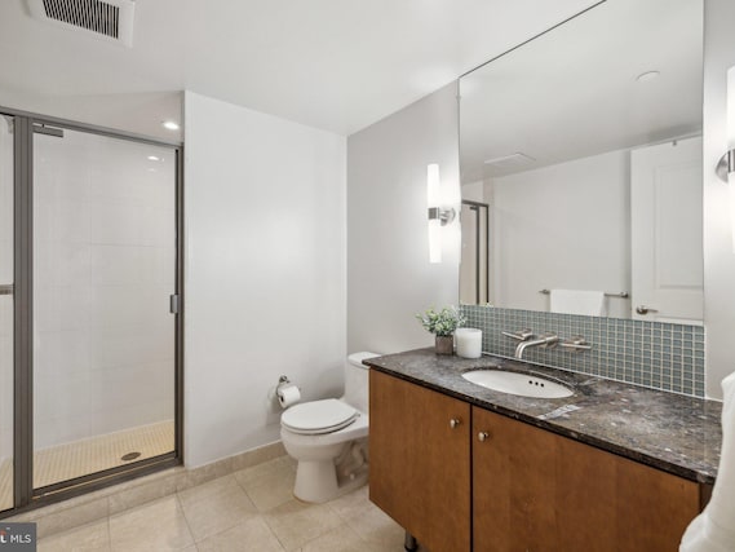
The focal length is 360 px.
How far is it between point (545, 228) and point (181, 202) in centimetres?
196

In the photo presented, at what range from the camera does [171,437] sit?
2220 mm

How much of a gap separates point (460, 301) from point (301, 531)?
1.38 metres

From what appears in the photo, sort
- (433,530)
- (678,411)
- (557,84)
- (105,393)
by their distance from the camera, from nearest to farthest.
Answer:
(678,411), (433,530), (557,84), (105,393)

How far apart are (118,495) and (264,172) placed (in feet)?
6.53

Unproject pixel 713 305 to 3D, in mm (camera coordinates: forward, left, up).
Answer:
(1198, -1118, -96)

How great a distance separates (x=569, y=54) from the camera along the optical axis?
154 cm

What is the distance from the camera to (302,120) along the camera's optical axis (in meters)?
2.48

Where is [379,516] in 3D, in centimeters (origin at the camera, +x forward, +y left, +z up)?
(184, -6, -122)

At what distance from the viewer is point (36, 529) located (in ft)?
5.43

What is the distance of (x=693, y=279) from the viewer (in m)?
1.24

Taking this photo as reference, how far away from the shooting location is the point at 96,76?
189cm

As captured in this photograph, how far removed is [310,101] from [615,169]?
1657mm

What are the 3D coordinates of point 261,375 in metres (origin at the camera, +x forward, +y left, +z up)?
(2.37, 0.70, -0.65)

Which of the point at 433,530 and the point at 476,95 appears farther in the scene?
the point at 476,95

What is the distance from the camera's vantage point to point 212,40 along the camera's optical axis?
1635mm

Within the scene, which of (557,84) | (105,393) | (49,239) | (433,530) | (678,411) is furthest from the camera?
(105,393)

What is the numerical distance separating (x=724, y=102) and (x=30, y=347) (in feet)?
9.85

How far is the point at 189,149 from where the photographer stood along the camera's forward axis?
2.08 meters

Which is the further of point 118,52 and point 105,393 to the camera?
point 105,393

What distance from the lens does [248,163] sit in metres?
2.30

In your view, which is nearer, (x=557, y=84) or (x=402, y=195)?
(x=557, y=84)

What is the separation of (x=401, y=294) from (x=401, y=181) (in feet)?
2.34
